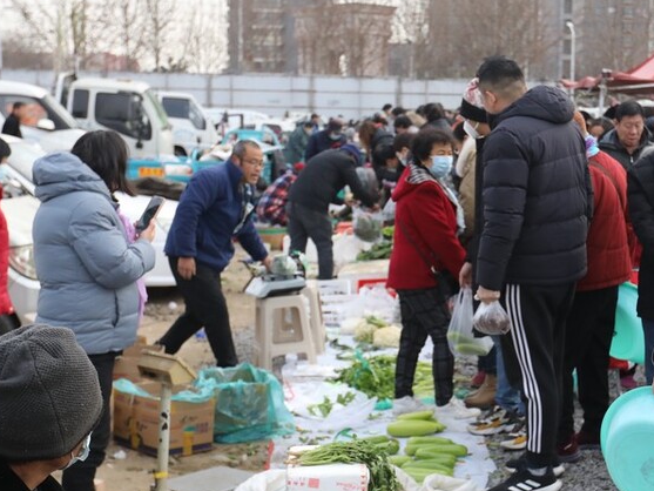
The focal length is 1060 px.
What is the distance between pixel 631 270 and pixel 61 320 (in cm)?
336

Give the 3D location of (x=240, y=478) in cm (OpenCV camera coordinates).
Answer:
(-49, 134, 622)

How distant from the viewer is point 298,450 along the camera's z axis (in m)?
4.78

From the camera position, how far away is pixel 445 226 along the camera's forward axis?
23.5ft

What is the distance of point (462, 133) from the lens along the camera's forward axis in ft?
33.0

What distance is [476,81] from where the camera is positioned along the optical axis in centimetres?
615

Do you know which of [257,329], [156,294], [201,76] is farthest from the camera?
[201,76]

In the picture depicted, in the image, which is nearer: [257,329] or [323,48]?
[257,329]

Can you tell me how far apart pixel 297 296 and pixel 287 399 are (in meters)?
1.01

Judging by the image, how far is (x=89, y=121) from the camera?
23.3m

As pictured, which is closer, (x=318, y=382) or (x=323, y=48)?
(x=318, y=382)

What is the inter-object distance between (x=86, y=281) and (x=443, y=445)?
2.49 metres

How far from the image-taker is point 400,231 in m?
7.30

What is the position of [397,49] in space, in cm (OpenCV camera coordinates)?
(458, -1269, 6875)

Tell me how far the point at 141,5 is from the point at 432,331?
189 ft

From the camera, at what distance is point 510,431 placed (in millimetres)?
6934

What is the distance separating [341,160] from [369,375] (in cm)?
426

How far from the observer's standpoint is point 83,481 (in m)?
5.31

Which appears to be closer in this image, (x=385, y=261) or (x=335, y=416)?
(x=335, y=416)

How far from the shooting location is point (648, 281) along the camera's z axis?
611 centimetres

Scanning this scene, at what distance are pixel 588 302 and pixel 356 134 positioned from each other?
59.5ft

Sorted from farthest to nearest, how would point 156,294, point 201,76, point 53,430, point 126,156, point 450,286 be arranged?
point 201,76, point 156,294, point 450,286, point 126,156, point 53,430

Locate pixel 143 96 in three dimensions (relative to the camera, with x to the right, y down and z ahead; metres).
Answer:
(-3.94, -3.23, 23.73)
